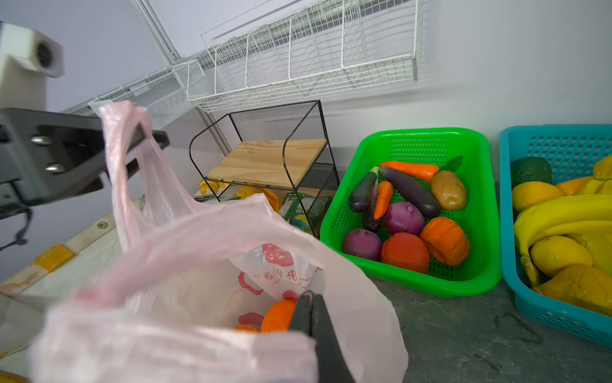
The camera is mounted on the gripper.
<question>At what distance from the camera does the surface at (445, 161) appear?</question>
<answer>0.517 meters.</answer>
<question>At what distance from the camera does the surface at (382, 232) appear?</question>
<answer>0.443 meters.</answer>
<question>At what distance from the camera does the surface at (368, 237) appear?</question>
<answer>0.396 meters.</answer>
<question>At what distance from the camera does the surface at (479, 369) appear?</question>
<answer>0.280 meters.</answer>
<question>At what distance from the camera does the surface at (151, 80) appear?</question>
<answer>0.660 meters.</answer>
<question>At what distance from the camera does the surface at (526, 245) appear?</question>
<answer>0.325 meters.</answer>
